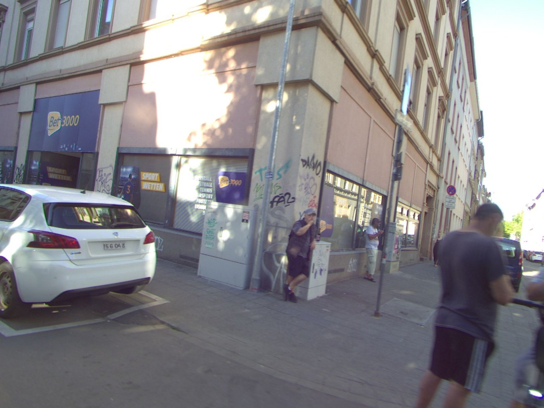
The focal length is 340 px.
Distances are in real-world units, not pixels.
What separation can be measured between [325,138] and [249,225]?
2508mm

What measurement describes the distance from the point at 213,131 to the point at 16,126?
10.6 m

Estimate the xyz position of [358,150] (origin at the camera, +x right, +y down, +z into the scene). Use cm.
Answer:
(224, -132, 863)

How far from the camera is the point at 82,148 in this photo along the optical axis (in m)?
10.6

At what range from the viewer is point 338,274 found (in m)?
8.15

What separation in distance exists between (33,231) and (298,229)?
3728 mm

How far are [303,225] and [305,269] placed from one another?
75 centimetres

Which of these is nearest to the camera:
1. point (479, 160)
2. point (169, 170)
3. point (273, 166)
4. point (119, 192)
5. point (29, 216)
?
point (29, 216)

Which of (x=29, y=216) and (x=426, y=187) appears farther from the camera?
(x=426, y=187)

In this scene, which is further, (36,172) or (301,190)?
(36,172)

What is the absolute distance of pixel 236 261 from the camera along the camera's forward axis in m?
6.28

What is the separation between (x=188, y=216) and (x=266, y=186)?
2.62 m

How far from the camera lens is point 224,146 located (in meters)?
7.35

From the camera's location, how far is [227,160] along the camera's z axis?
741cm

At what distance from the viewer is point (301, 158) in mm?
6343

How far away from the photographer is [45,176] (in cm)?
1241

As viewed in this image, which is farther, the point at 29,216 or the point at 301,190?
the point at 301,190

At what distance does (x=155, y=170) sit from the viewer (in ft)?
28.6

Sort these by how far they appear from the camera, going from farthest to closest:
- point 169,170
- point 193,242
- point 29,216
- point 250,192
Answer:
point 169,170, point 193,242, point 250,192, point 29,216

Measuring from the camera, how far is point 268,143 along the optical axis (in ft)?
22.2

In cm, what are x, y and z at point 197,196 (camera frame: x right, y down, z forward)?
(-172, -17, 780)

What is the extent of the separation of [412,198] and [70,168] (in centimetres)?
1395

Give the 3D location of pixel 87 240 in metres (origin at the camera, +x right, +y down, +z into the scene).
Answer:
(-2.14, 0.41, 3.95)
